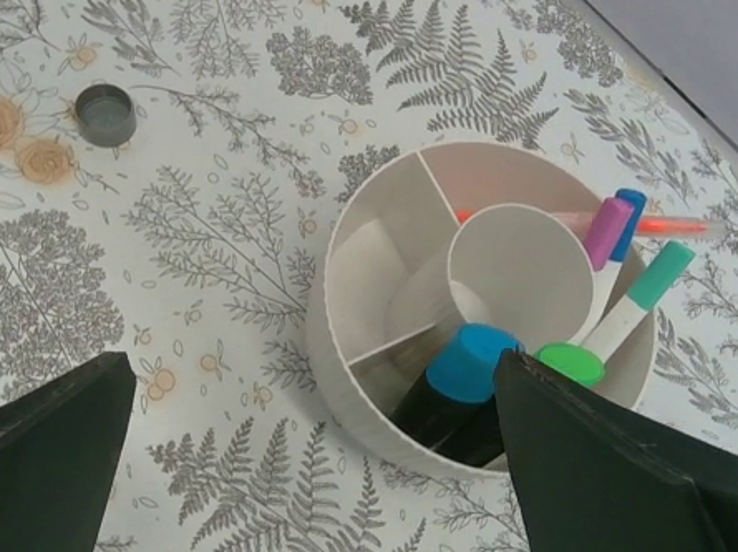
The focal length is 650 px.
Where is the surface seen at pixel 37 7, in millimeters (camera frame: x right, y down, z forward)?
(-201, -163, 380)

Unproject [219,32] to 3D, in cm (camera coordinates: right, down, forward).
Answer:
(-9.4, -15.3, 40.3)

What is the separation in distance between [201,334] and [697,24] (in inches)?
15.37

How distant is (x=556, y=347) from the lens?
0.241m

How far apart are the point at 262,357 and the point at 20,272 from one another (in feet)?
0.444

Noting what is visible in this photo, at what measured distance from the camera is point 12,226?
33.6cm

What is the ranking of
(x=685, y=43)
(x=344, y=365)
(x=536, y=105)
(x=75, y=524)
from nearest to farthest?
(x=75, y=524), (x=344, y=365), (x=536, y=105), (x=685, y=43)

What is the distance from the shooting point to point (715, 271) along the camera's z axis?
42.8cm

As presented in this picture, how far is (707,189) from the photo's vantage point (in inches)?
17.65

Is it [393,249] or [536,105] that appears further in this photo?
[536,105]

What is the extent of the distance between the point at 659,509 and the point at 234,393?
27.8 cm

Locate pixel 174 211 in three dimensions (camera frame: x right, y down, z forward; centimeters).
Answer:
(-10.9, -3.6, 35.9)

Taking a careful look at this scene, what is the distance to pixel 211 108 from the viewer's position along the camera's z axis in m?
0.385

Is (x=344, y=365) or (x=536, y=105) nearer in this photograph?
(x=344, y=365)

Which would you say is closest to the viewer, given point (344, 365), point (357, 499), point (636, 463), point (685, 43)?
point (636, 463)

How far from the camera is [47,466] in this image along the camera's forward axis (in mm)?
99

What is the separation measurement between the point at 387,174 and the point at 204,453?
0.165 metres

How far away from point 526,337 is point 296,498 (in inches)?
5.53

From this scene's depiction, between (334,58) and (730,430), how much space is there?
0.328m

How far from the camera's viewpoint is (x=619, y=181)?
0.434 m

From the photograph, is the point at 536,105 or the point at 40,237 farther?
the point at 536,105

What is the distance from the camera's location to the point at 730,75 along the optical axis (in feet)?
1.525

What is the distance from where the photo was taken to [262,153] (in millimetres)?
383
